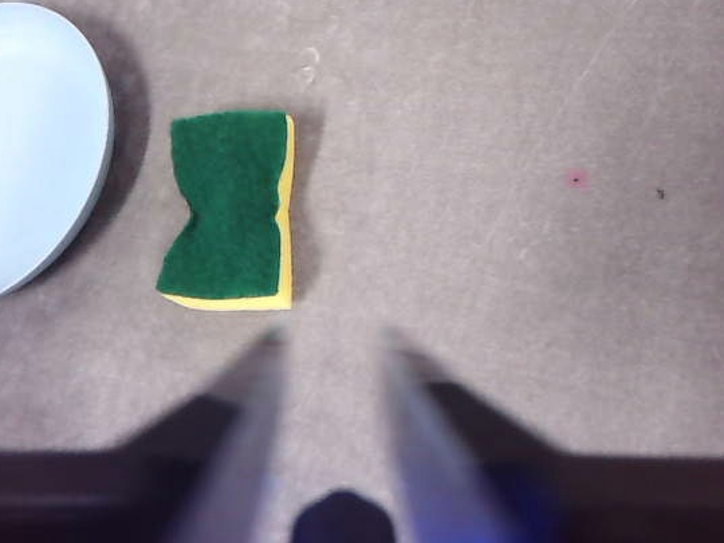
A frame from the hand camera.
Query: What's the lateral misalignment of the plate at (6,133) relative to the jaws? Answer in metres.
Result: 0.211 m to the left.
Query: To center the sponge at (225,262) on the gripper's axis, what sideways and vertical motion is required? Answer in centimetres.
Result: 5.2 cm to the left and 5.4 cm down.
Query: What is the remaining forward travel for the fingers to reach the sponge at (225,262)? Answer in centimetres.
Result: 15.2 cm.
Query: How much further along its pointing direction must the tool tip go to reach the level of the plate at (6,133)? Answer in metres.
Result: 0.271 m.
